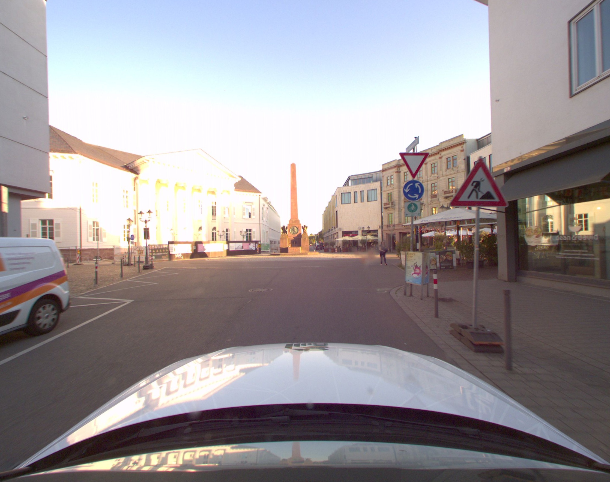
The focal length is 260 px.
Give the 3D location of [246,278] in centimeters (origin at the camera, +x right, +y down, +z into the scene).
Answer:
(-262, 165, 1165)

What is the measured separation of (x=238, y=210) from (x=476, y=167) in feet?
184

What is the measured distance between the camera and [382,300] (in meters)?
7.07

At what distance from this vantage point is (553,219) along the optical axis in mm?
43075

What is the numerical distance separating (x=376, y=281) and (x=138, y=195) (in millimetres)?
43008

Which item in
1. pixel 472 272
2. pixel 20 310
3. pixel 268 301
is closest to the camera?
pixel 20 310

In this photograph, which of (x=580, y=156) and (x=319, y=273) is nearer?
(x=580, y=156)

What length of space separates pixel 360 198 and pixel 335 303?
5329cm

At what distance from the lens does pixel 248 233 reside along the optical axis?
5850 centimetres

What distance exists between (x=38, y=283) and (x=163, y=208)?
145 feet

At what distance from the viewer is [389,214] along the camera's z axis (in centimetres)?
5302

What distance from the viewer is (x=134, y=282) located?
1168 cm

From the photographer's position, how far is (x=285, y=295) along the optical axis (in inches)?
302

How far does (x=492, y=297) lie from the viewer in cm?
717

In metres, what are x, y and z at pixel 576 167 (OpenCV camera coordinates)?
(6.91, -1.86, 6.83)

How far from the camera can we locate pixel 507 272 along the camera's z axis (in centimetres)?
951

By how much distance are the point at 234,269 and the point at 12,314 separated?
12564mm

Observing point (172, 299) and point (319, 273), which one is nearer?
point (172, 299)

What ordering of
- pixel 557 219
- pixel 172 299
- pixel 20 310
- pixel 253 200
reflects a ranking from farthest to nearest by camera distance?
1. pixel 253 200
2. pixel 557 219
3. pixel 172 299
4. pixel 20 310

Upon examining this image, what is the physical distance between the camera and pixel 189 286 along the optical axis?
32.6 ft

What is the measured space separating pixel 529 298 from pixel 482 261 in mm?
9870

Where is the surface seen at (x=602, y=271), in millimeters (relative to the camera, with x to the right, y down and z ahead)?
(13127, 1341, 11804)

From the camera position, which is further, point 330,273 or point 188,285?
point 330,273
